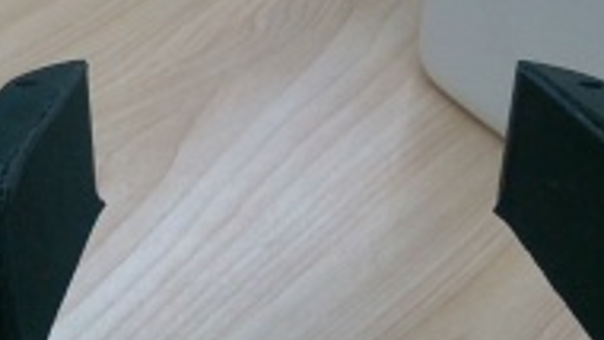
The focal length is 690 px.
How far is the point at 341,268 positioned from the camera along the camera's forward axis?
23.7cm

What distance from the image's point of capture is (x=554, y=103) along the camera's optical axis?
0.095 m

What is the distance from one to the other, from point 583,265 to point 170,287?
16.2 centimetres

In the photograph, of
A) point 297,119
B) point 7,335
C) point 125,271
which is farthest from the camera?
point 297,119

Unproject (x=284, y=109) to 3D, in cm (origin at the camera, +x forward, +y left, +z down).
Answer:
(27.9, 0.8, -2.5)

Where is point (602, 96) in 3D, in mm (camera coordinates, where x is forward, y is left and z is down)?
(95, -40, -10)

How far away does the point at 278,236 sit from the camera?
0.243 m

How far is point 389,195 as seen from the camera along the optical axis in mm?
255

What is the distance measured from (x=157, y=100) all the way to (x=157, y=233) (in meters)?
0.064

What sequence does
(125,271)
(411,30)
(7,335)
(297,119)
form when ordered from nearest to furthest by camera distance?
(7,335) < (125,271) < (297,119) < (411,30)

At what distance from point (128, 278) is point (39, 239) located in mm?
155

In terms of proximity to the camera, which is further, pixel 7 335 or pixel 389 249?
pixel 389 249

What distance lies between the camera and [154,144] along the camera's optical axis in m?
0.266

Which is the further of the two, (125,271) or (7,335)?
(125,271)

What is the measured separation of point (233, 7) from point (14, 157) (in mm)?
252

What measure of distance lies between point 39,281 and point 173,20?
0.245m

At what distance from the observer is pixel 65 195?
9.0 centimetres

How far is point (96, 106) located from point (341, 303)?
5.06 inches

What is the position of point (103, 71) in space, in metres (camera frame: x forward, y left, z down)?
(0.290, 0.086, -0.042)

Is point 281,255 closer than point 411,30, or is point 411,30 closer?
point 281,255

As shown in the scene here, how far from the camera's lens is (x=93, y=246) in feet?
0.782

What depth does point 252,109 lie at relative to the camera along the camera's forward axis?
279 millimetres

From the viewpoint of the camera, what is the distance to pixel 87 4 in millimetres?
317
